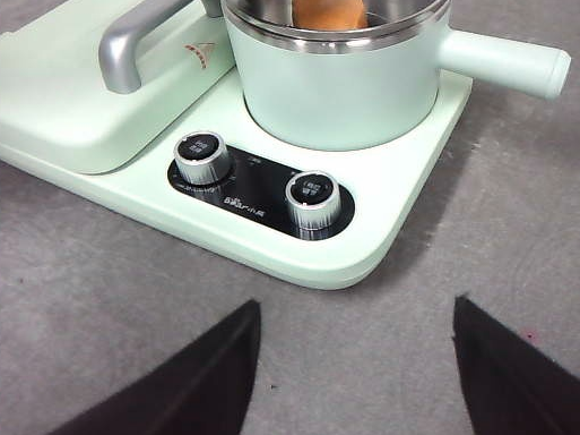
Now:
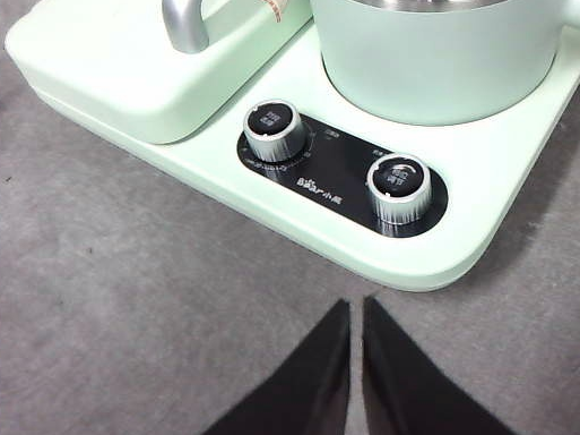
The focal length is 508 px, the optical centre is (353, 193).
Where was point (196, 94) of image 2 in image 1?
[129, 128]
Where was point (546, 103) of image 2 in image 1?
[432, 131]
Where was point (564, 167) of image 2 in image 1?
[453, 186]
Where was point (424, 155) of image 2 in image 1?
[333, 173]
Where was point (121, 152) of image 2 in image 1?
[52, 189]
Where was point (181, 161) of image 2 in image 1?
[113, 188]
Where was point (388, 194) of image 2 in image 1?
[304, 203]
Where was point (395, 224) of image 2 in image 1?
[311, 230]
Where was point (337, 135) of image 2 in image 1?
[258, 161]
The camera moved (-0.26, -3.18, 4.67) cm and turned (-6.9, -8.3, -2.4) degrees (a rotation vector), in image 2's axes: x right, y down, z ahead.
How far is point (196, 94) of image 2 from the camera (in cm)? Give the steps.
Same point in image 1: (129, 128)
Lens distortion: small
Without the rotation = (129, 128) rotated by (6.9, 8.3, 2.4) degrees = (212, 62)
Disparity in y = 62 - 94 = -32 px
Pixels from centre = 62 - 193 = -131 px
Depth = (focal length * move down - pixels from centre * move ahead) / disparity = (508 * (-3.18) - (-131) * 4.67) / (-32) = (-1615.44 - (-611.77)) / (-32) = -1003.67 / (-32) = 31.4 cm
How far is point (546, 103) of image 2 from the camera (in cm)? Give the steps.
Same point in image 1: (432, 131)
Lens distortion: small
Without the rotation = (432, 131) rotated by (6.9, 8.3, 2.4) degrees = (516, 69)
Disparity in y = 69 - 103 = -34 px
Pixels from centre = 69 - 193 = -124 px
Depth = (focal length * move down - pixels from centre * move ahead) / disparity = (508 * (-3.18) - (-124) * 4.67) / (-34) = (-1615.44 - (-579.08)) / (-34) = -1036.36 / (-34) = 30.5 cm
